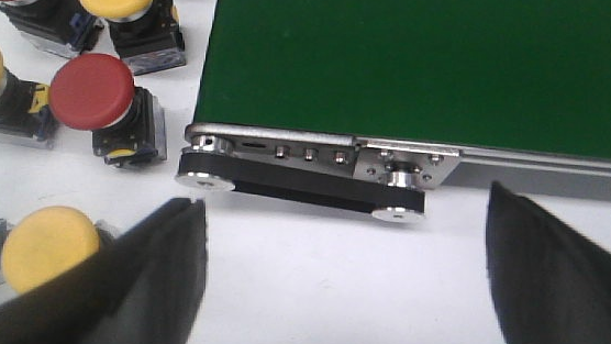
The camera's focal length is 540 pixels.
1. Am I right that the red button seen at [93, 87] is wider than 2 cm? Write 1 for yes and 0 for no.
1
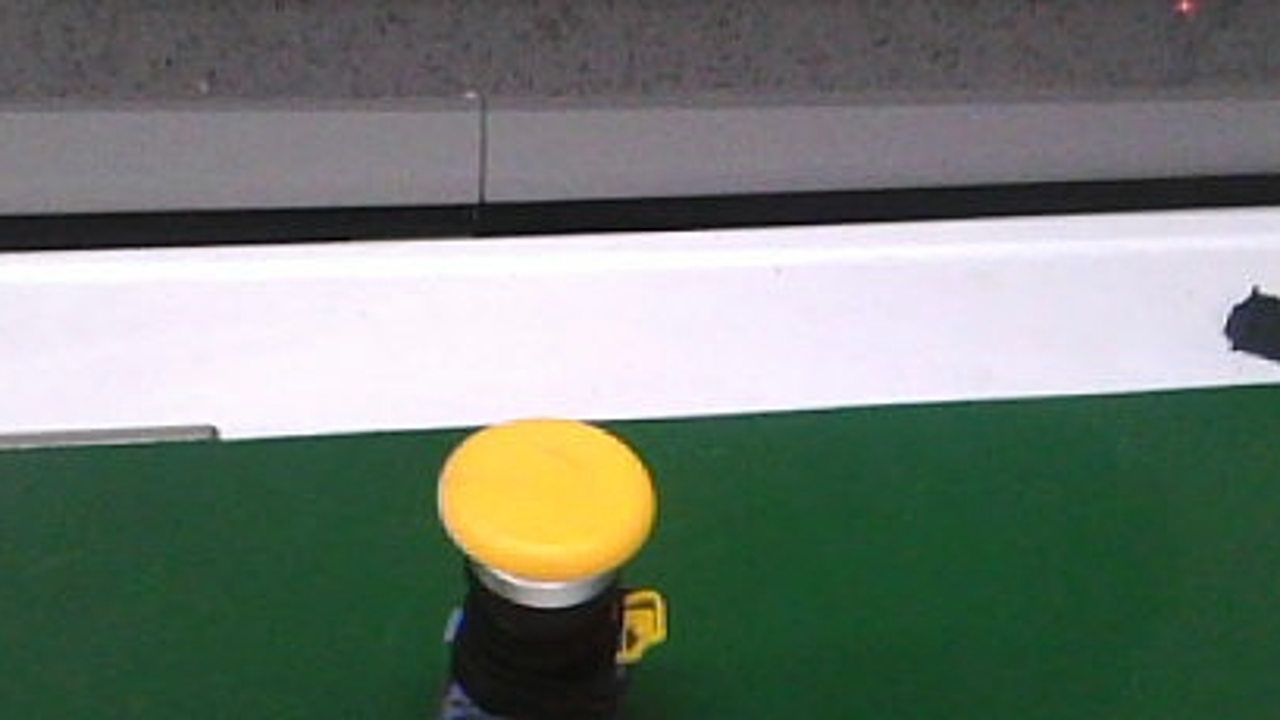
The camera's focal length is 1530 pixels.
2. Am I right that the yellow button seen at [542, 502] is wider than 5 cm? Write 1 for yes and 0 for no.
0
